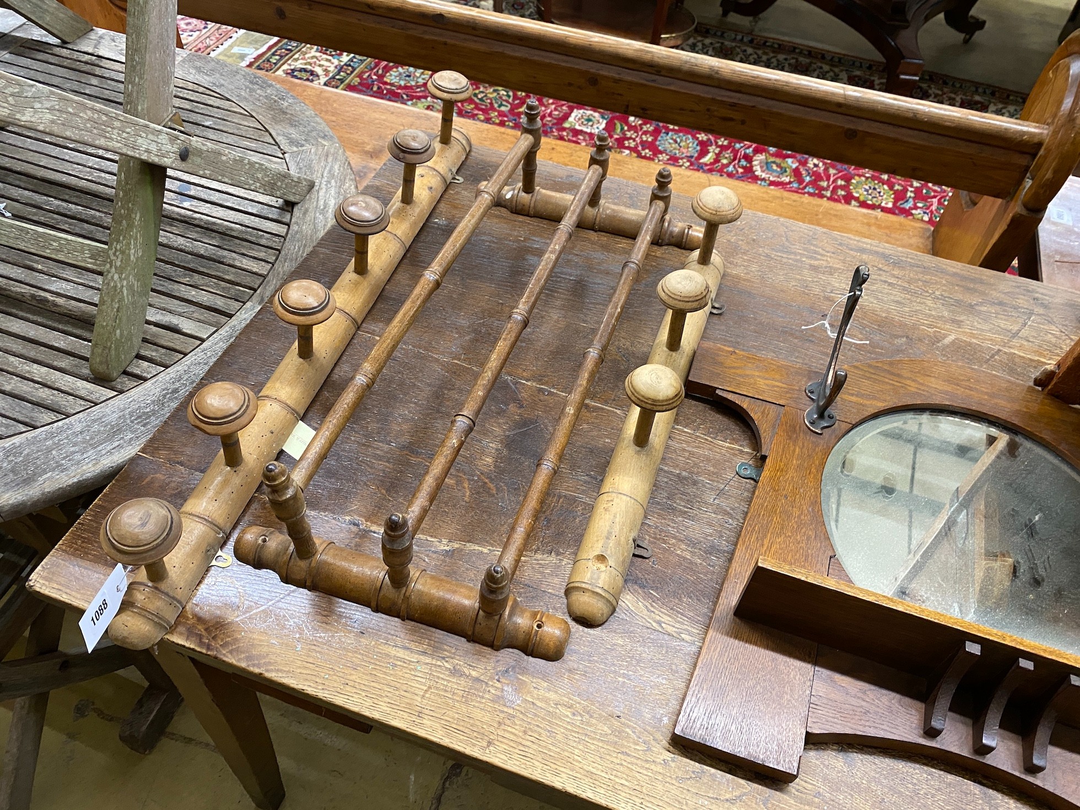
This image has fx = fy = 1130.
What's the depth to the white paper tag @ <103, 607>? I need it in metres. Tell me briefly. Roughly 1.08 metres from the viewpoint.
What's the depth to the metal bracket @ <832, 373>? I need it in metres. Tell me briefly. Roughly 1.22 metres from the viewpoint.
What's the depth to pixel <358, 522>? I need it in metres. Tell me briefly. Roughly 1.18 metres from the viewpoint.
What's the depth to pixel <990, 138>? I need it in metres. Tell me briefly. Roughly 1.54 metres from the viewpoint.
What's the depth to pixel <969, 467>? I need it in metres. Tell me briefly. Roughly 1.23 metres from the viewpoint.
What's the depth to pixel <527, 60>? I need it in metres. Tell me briefly. Roughly 1.69 metres from the viewpoint.
Measure the straight-line distance from the white paper tag @ <103, 607> to the metal bracket @ <832, 373>. I need it in metres. Tell me briefly. About 0.78 metres apart.
